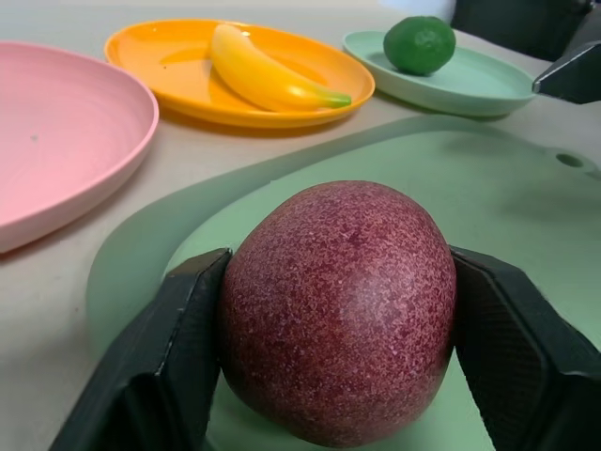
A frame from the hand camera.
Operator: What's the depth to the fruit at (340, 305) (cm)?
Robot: 6.9 cm
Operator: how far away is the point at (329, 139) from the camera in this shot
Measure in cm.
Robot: 24.6 cm
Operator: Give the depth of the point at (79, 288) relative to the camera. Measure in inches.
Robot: 5.1 in
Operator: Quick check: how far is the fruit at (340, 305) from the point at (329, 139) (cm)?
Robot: 19.2 cm
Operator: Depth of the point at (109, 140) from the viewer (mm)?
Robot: 193 mm
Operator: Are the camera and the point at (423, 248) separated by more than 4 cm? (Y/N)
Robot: Y
